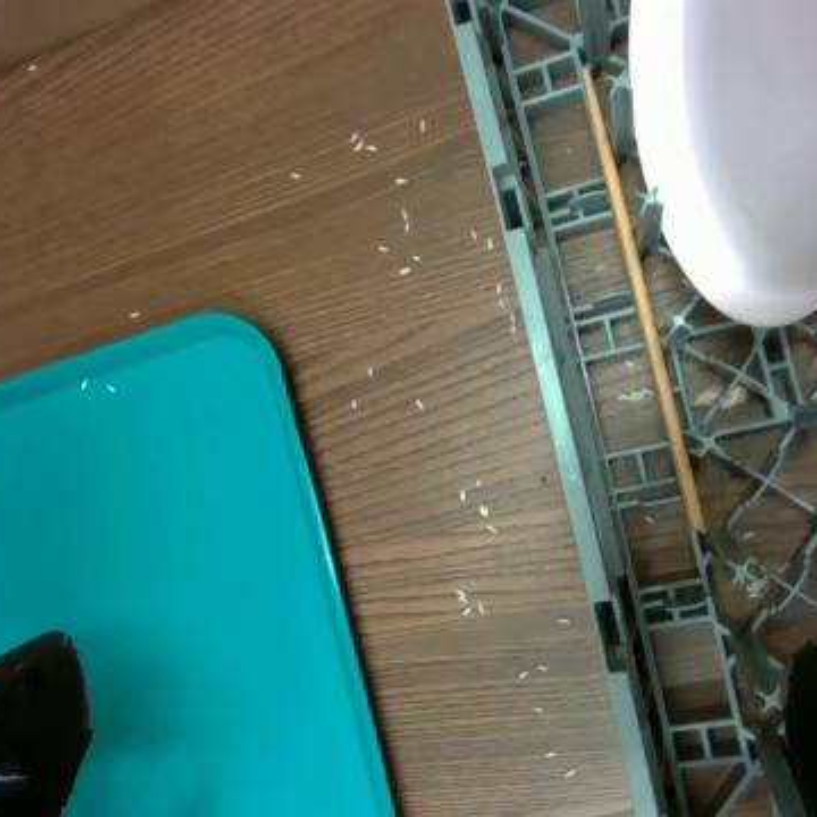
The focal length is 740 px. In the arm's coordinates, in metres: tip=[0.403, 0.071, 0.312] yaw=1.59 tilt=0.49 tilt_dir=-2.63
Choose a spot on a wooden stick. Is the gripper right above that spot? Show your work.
Wooden stick: at (593, 105)
Where the gripper would land: (565, 492)
Offset right in the image ≈ 0.008 m
Offset up in the image ≈ 0.191 m
Image right, in the arm's axes = (cos(yaw), sin(yaw)) = (cos(1.59), sin(1.59)) = (-0.019, 1.000)
Image up, in the arm's axes = (-sin(yaw), cos(yaw)) = (-1.000, -0.019)
Move = offset right × image right + offset up × image up = 0.008 × (-0.019, 1.000) + 0.191 × (-1.000, -0.019) = (-0.191, 0.004) m
Goal = tip + move = (0.403, 0.071) + (-0.191, 0.004) = (0.212, 0.075) m
Distance to move = √((-0.191)² + 0.004²) = 0.191 m
Lined up (within 0.02 m)? 0.191 ≥ 0.02, so no
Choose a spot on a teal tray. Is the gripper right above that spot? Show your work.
Teal tray: at (114, 502)
Where the gripper would land: (565, 492)
Offset right in the image ≈ -0.300 m
Offset up in the image ≈ -0.028 m
Image right, in the arm's axes = (cos(yaw), sin(yaw)) = (cos(1.59), sin(1.59)) = (-0.019, 1.000)
Image up, in the arm's axes = (-sin(yaw), cos(yaw)) = (-1.000, -0.019)
Move = offset right × image right + offset up × image up = -0.300 × (-0.019, 1.000) + (-0.028) × (-1.000, -0.019) = (0.034, -0.299) m
Goal = tip + move = (0.403, 0.071) + (0.034, -0.299) = (0.437, -0.228) m
Distance to move = √(0.034² + (-0.299)²) = 0.301 m
Lined up (within 0.02 m)? 0.301 ≥ 0.02, so no
